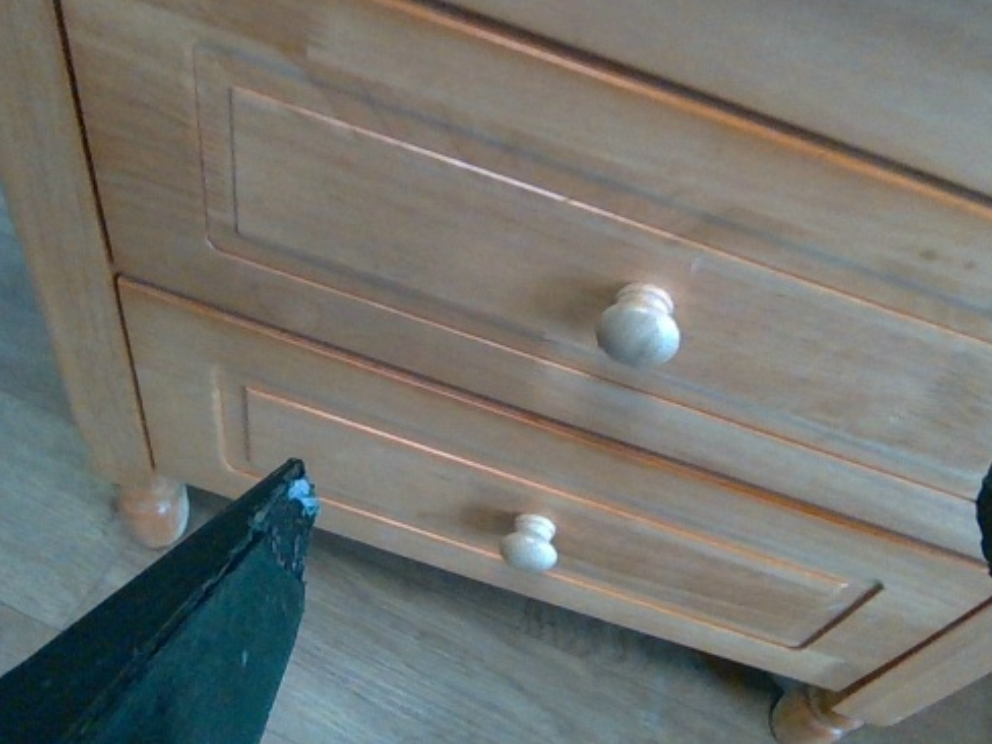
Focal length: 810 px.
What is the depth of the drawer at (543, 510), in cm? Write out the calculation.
Physical size: about 36.2 cm
Edge pixels: (140, 375), (922, 638)
Apparent size = sqrt((922 - 140)^2 + (638 - 375)^2) = 825 px
Depth = focal length * physical size / apparent size = 810 * 36.2 / 825 = 35.5 cm
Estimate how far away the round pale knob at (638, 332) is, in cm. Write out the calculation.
Physical size: about 2.4 cm
Edge pixels: (638, 285), (638, 366)
Apparent size = 366 - 285 = 81 px
Depth = focal length * physical size / apparent size = 810 * 2.4 / 81 = 24.0 cm
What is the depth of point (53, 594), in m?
0.461
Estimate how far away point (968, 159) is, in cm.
19.5
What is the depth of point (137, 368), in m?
0.338
